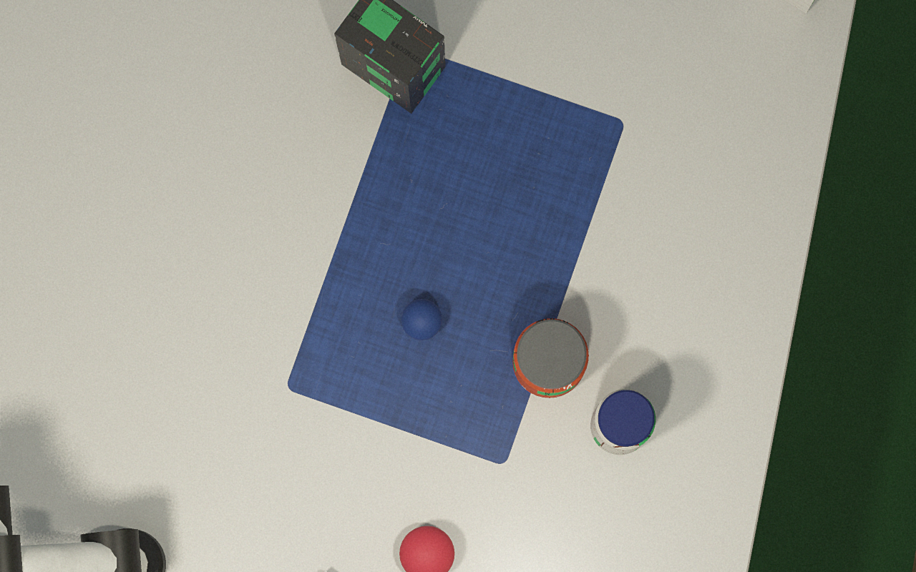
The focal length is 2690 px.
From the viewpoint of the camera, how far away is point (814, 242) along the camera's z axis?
3463 mm

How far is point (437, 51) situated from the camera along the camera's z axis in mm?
2703

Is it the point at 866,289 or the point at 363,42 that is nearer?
the point at 363,42

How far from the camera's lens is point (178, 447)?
9.142 feet

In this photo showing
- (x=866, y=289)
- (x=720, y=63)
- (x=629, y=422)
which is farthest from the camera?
(x=866, y=289)

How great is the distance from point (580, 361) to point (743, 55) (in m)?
0.389

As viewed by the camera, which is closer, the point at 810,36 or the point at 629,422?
the point at 629,422

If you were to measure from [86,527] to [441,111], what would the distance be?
569mm

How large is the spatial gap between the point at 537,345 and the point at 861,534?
0.878 meters

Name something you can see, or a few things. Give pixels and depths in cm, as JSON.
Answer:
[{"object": "ball", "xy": [421, 319], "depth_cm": 275.7}, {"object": "box", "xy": [391, 50], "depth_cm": 267.1}]

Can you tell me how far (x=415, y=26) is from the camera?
2.674 m

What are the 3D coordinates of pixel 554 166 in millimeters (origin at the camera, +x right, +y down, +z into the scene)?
(102, -125, 2818)

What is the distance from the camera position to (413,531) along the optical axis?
2736 millimetres

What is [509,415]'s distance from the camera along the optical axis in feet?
9.148

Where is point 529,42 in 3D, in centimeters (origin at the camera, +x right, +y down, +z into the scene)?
(7.5, -25.7, 283.4)

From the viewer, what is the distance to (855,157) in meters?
3.475

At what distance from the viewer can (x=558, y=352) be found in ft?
8.857

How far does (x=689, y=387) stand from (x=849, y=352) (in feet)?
2.312
